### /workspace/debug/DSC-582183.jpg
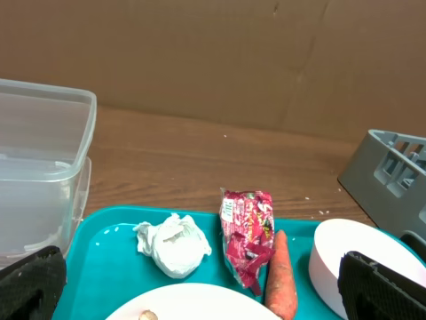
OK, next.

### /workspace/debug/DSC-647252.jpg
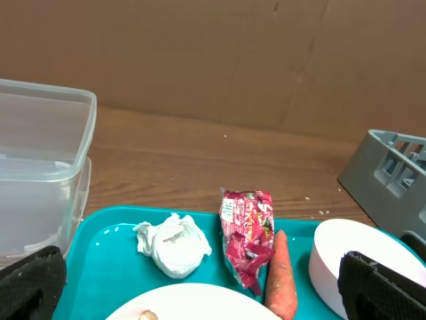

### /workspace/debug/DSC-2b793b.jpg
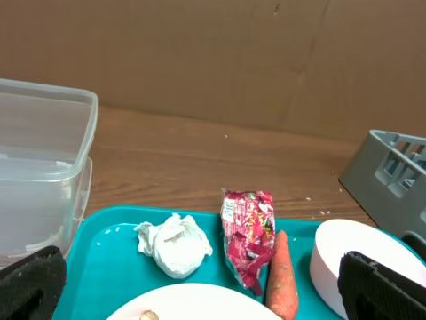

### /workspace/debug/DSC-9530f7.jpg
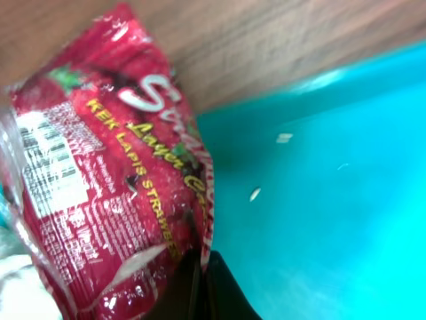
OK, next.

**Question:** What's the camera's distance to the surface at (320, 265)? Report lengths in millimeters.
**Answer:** 141 millimeters

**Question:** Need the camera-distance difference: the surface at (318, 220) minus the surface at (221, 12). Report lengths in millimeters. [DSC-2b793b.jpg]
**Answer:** -112 millimeters

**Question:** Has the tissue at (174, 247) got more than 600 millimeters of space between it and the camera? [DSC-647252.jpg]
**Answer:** no

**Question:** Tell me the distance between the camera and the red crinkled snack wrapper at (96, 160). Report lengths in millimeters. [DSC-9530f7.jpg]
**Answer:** 106 millimeters

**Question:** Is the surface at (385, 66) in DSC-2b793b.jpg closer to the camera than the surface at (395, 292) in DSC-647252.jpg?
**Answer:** no

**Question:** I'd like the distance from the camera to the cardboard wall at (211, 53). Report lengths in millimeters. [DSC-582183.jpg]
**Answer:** 571 millimeters

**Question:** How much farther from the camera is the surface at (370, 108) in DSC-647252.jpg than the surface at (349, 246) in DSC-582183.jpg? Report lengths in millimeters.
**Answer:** 368 millimeters

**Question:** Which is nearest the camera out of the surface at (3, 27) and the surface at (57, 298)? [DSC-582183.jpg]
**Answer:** the surface at (57, 298)

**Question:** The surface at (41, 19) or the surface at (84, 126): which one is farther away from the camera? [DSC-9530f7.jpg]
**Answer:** the surface at (41, 19)

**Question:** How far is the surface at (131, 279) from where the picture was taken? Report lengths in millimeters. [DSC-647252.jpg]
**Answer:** 266 millimeters

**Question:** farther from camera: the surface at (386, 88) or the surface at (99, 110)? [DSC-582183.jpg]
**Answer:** the surface at (386, 88)

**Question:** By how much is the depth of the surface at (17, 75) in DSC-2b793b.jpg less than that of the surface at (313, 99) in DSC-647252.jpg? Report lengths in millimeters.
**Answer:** 131 millimeters

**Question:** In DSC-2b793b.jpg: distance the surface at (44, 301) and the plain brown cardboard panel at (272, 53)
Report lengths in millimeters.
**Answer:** 596 millimeters

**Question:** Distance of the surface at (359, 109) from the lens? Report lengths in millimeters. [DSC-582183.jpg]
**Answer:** 701 millimeters

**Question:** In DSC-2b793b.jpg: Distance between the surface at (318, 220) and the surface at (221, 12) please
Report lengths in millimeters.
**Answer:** 402 millimeters

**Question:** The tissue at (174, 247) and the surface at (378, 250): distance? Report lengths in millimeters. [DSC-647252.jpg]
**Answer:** 235 millimeters

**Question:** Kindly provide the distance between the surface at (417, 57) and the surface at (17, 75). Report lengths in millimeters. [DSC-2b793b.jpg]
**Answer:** 838 millimeters

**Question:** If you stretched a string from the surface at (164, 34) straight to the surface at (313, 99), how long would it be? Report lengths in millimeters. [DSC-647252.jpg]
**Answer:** 358 millimeters

